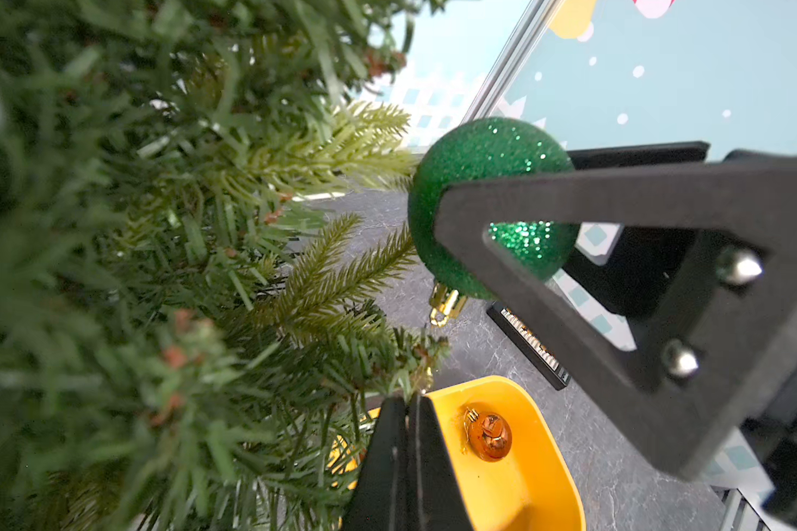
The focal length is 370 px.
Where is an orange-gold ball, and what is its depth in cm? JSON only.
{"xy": [490, 438], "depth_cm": 39.5}
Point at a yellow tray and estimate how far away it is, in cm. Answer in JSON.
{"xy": [523, 504], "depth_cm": 40.0}
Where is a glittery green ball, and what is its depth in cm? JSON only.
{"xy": [490, 148], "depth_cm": 10.7}
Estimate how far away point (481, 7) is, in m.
0.594
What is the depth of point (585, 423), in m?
0.508
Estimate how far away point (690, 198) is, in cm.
7.6
